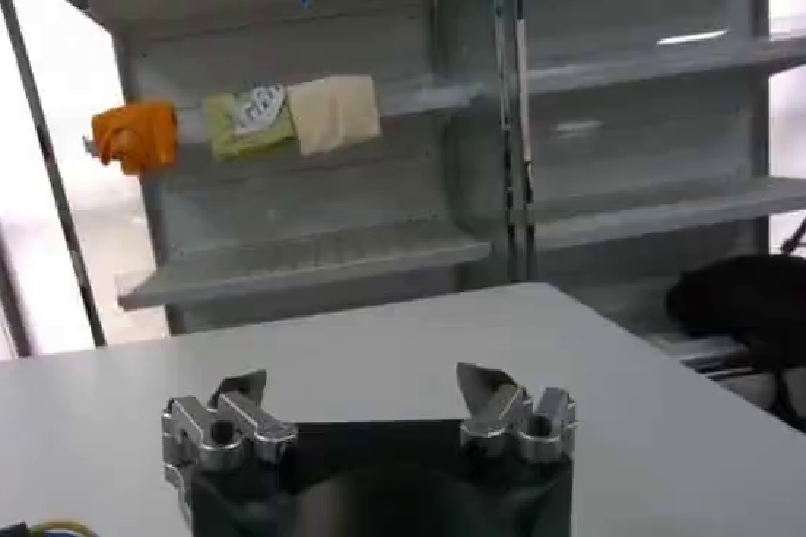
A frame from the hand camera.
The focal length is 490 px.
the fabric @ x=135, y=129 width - 7.0 inches
